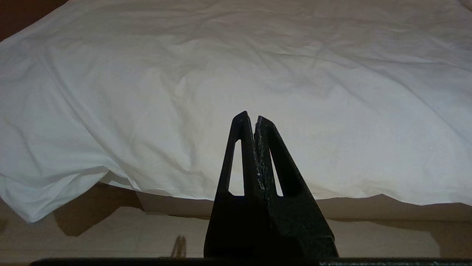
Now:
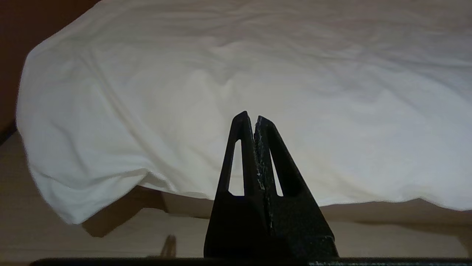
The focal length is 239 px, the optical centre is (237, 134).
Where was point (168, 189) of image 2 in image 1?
[132, 187]
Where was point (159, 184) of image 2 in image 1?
[123, 182]
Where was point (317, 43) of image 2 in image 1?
[278, 40]
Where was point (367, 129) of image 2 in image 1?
[320, 125]
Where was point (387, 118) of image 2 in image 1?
[340, 114]
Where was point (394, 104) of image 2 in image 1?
[347, 101]
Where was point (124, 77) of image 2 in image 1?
[79, 75]
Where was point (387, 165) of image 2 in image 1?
[342, 161]
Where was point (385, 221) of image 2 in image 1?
[359, 218]
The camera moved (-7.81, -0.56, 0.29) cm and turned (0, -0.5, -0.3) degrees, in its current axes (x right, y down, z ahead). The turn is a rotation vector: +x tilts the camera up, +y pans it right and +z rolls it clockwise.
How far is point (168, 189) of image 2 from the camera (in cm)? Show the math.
Same point in image 1: (132, 187)
Lens distortion: small
With the camera's turn undone = (132, 187) rotated by (0, 0.5, 0.3) degrees = (134, 186)
Shift in x = 134 - 168 = -34 px
Pixels from centre = 134 - 237 = -103 px
Depth = (focal length · move right - pixels from centre · move ahead) / shift = (239 · (-7.81) - (-103) · 0.29) / (-34) = (-1866.59 - (-29.87)) / (-34) = -1836.72 / (-34) = 54.0 cm
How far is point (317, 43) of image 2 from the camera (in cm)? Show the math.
Same point in image 1: (278, 40)
Lens distortion: small
With the camera's turn undone = (278, 40) rotated by (0, 0.5, 0.3) degrees = (281, 40)
Shift in x = 281 - 317 = -36 px
Pixels from centre = 281 - 237 = 44 px
Depth = (focal length · move right - pixels from centre · move ahead) / shift = (239 · (-7.81) - 44 · 0.29) / (-36) = (-1866.59 - 12.76) / (-36) = -1879.35 / (-36) = 52.2 cm
